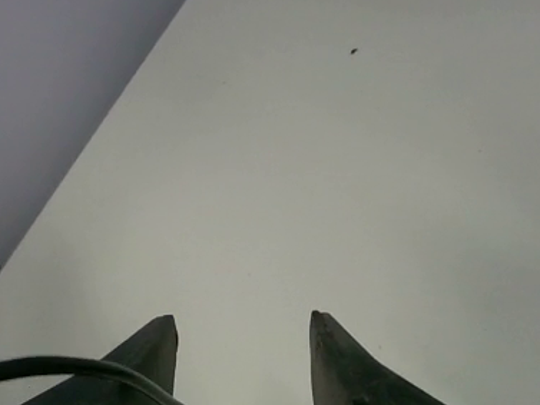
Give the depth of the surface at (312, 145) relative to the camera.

34.6 cm.

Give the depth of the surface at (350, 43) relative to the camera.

36.7 cm.

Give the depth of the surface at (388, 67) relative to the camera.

33.2 cm.

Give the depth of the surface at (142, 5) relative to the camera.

61.9 cm.

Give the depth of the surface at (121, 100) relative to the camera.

57.7 cm.

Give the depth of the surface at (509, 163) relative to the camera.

25.0 cm.

